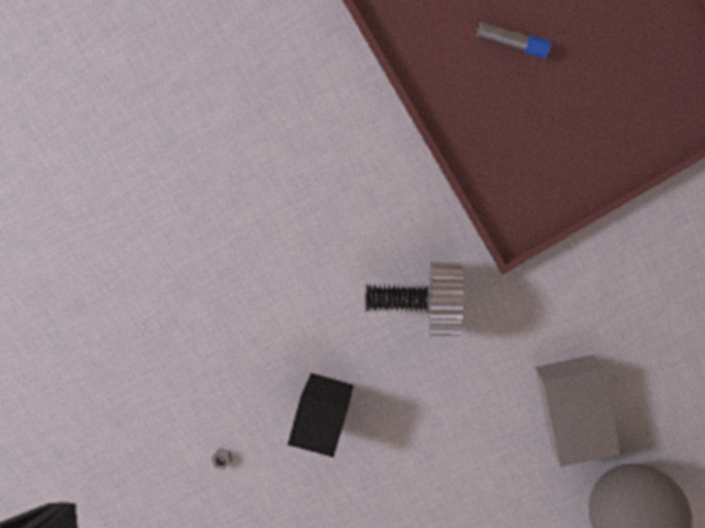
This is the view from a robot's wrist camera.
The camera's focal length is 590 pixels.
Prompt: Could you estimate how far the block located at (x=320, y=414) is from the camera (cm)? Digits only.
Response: 38.2

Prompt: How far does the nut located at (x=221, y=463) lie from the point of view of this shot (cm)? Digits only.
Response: 43.7

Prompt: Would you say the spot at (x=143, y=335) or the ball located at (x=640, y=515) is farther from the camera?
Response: spot at (x=143, y=335)

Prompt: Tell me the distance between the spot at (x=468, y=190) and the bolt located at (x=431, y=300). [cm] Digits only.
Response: 8.0

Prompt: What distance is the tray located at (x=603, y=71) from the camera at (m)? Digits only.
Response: 0.361

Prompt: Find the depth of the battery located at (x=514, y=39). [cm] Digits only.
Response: 35.3

